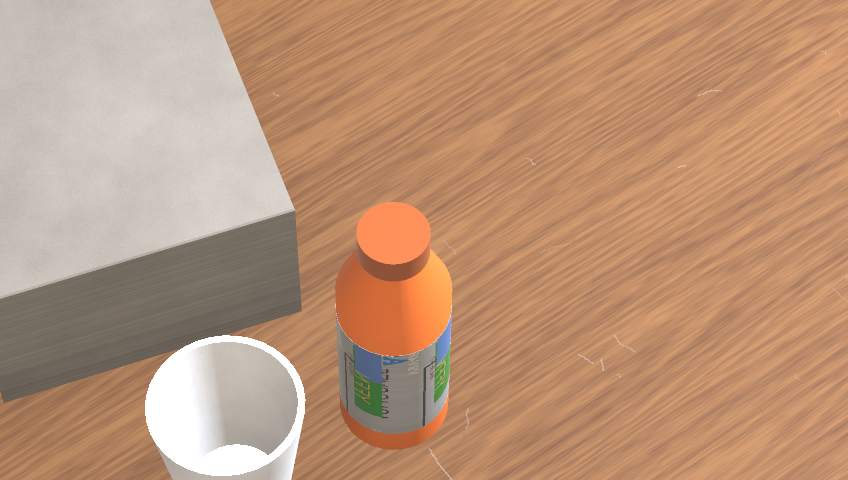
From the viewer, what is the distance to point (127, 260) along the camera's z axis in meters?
1.014

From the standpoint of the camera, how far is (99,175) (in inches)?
40.84

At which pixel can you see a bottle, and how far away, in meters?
(393,330), 0.978 meters

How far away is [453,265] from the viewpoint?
1115 millimetres

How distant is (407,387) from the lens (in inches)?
39.99

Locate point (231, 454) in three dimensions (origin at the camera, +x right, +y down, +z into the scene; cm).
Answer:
(-8.5, 9.5, 105.5)

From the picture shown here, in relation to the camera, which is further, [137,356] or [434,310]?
[137,356]

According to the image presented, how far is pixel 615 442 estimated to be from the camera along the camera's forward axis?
1.065 m

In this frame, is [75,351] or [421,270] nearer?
[421,270]

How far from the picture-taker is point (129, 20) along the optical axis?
1.084 m

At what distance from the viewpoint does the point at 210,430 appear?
1.045 metres

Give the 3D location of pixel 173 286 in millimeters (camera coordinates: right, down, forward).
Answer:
(-110, 20, 1044)

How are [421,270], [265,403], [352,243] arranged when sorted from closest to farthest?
[421,270] < [265,403] < [352,243]

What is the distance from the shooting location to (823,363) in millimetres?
1088

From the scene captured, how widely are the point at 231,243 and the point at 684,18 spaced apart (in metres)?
0.293

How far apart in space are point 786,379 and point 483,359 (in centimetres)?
13.8

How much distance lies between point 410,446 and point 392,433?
0.055ft

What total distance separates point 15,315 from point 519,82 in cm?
29.2
